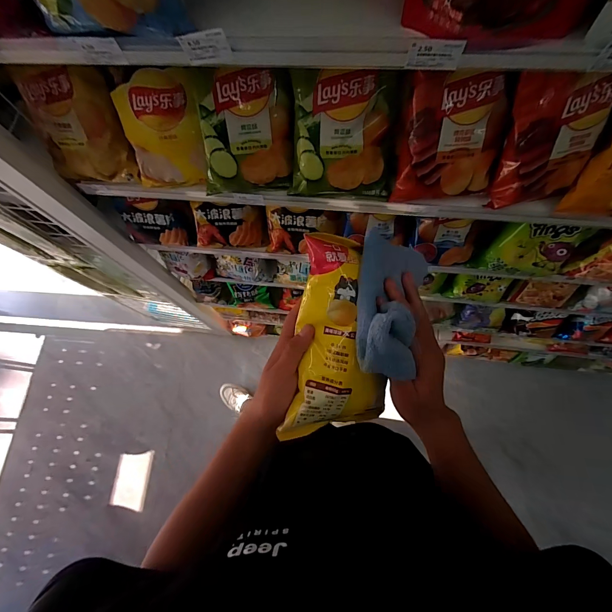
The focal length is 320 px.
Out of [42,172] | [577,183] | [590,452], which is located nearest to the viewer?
[577,183]

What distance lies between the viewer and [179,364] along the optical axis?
1.60 meters

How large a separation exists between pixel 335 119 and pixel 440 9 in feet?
0.54

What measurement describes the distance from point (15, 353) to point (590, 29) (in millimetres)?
2345

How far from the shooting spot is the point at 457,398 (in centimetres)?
149.9

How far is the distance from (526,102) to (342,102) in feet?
0.75

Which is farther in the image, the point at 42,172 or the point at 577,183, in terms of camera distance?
the point at 42,172

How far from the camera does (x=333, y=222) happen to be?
67.9 cm

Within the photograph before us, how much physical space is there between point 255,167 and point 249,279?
446 millimetres

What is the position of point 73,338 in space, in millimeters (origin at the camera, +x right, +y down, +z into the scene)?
(-1221, 174, 1665)

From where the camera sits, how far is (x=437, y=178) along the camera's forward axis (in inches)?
18.51

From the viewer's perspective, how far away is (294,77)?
1.415ft

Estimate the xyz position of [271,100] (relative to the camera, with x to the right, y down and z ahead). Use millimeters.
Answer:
(-48, -285, 444)

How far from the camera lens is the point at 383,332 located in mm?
291

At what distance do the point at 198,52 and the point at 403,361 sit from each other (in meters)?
0.39

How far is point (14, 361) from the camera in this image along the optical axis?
1.62 meters

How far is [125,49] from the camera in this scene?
344mm

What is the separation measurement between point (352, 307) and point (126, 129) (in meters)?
0.43

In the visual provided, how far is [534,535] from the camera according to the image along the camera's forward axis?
4.466 feet

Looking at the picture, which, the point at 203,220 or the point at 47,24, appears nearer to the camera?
the point at 47,24

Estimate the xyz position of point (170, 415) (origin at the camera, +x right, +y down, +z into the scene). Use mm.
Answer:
(-651, 525, 1519)

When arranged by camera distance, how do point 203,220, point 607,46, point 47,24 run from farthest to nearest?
1. point 203,220
2. point 47,24
3. point 607,46

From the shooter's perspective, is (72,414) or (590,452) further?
(72,414)
